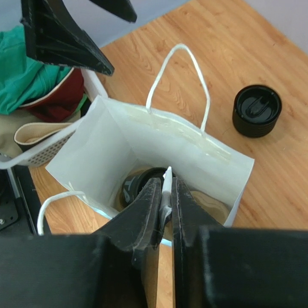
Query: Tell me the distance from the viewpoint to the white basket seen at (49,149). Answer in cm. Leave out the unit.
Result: 57.9
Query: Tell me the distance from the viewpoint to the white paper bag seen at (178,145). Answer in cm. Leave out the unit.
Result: 38.9
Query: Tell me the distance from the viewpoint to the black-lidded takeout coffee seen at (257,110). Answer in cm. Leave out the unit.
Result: 54.6
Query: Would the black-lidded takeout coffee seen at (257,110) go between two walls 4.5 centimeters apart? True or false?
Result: false
